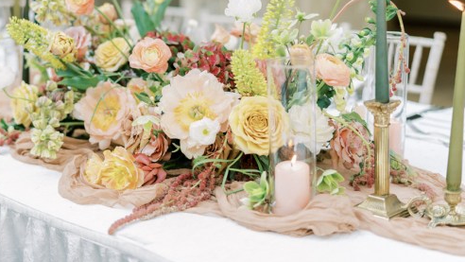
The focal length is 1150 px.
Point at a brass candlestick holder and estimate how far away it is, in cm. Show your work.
Pixel: (382, 165)
Endpoints: (380, 102), (385, 218)
Span in the image = sqrt((385 - 380)^2 + (218 - 102)^2) = 116 px
Actual span: about 19.4 cm
Distance from the camera = focal length * actual span / span in the image = 1150 * 19.4 / 116 = 192.3 cm
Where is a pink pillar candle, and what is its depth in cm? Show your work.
Pixel: (291, 186)
Endpoints: (287, 214), (295, 156)
Span in the image = sqrt((295 - 287)^2 + (214 - 156)^2) = 59 px
Actual span: about 9.8 cm
Distance from the camera = focal length * actual span / span in the image = 1150 * 9.8 / 59 = 191.0 cm
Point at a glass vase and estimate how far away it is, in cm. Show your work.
Pixel: (291, 134)
Endpoints: (287, 59), (291, 212)
Span in the image = sqrt((291 - 287)^2 + (212 - 59)^2) = 153 px
Actual span: about 25.8 cm
Distance from the camera = focal length * actual span / span in the image = 1150 * 25.8 / 153 = 193.9 cm
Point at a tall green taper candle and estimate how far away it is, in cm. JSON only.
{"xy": [380, 24], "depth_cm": 186.6}
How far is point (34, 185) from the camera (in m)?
2.19
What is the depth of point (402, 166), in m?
2.14
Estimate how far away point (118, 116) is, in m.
2.22
